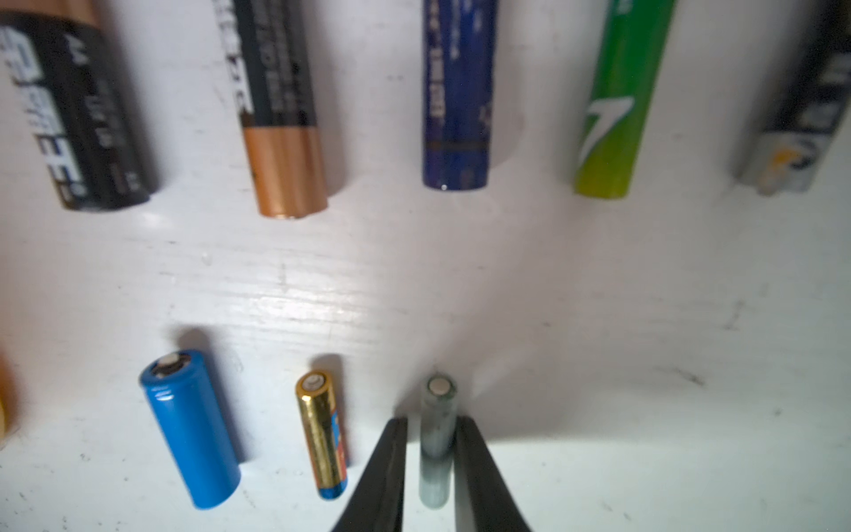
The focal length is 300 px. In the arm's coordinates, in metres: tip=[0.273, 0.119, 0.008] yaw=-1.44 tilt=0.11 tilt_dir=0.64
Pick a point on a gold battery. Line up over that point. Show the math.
Gold battery: at (322, 432)
Going straight down, the gripper lands at: (426, 434)
Error right in the picture ≈ -0.029 m
Error up in the picture ≈ 0.009 m
Picture right, in the arm's axes = (cos(yaw), sin(yaw)) = (cos(-1.44), sin(-1.44)) = (0.130, -0.991)
Picture up, in the arm's axes = (-sin(yaw), cos(yaw)) = (0.991, 0.130)
Move = error right × picture right + error up × picture up = -0.029 × (0.130, -0.991) + 0.009 × (0.991, 0.130) = (0.005, 0.030) m
Goal = tip + move = (0.273, 0.119) + (0.005, 0.030) = (0.278, 0.149) m
Length of the move = √(0.005² + 0.030²) = 0.030 m
Already lined up (within 0.02 m)? 0.030 ≥ 0.02, so no
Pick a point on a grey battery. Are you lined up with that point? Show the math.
Grey battery: at (439, 401)
Going straight down, the gripper lands at: (426, 434)
Error right in the picture ≈ 0.004 m
Error up in the picture ≈ 0.021 m
Picture right, in the arm's axes = (cos(yaw), sin(yaw)) = (cos(-1.44), sin(-1.44)) = (0.130, -0.991)
Picture up, in the arm's axes = (-sin(yaw), cos(yaw)) = (0.991, 0.130)
Move = error right × picture right + error up × picture up = 0.004 × (0.130, -0.991) + 0.021 × (0.991, 0.130) = (0.021, -0.001) m
Goal = tip + move = (0.273, 0.119) + (0.021, -0.001) = (0.294, 0.118) m
Length of the move = √(0.021² + (-0.001)²) = 0.021 m
Lined up (within 0.02 m)? 0.021 ≥ 0.02, so no
